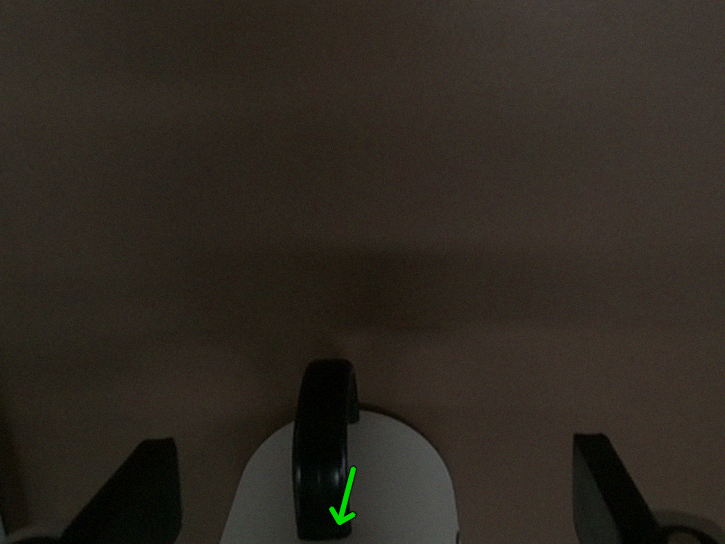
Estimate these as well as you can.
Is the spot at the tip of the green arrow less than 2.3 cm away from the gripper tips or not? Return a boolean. false
